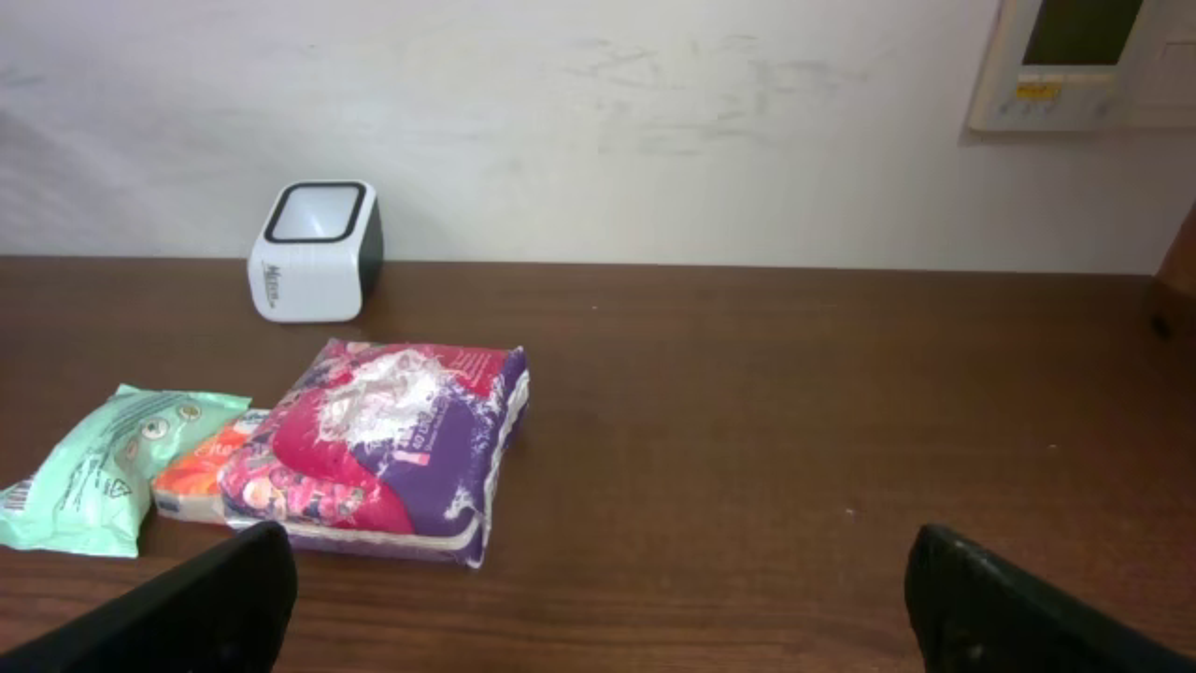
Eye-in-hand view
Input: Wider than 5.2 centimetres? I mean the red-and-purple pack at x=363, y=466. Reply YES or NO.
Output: YES
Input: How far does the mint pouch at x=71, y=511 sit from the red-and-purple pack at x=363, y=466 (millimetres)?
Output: 140 millimetres
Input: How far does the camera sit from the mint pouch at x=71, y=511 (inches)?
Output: 11.0 inches
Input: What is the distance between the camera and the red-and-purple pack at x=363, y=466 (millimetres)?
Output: 274 millimetres
